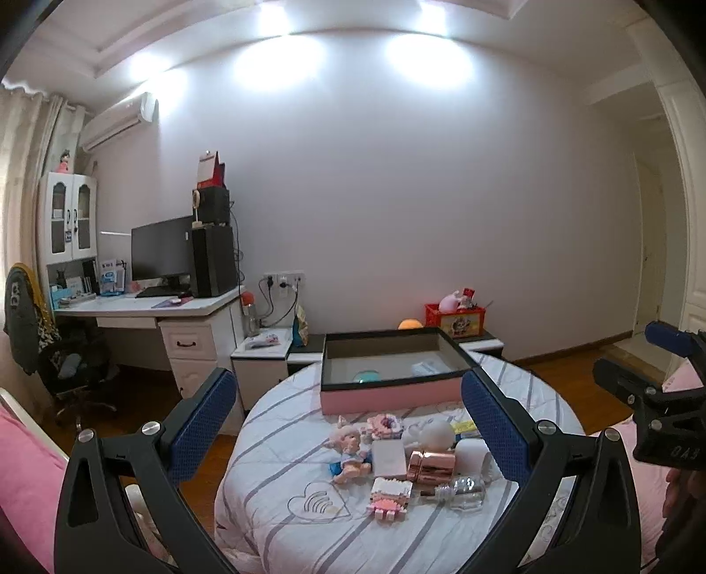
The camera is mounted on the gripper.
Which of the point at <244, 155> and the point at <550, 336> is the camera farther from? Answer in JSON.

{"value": "point at <550, 336>"}

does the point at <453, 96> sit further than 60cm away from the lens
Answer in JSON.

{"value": true}

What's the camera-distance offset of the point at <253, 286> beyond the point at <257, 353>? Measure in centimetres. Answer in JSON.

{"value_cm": 28}

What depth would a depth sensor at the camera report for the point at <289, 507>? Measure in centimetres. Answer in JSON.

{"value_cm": 23}

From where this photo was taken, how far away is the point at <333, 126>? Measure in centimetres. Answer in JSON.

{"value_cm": 144}

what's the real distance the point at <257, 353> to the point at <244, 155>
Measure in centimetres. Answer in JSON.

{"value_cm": 118}

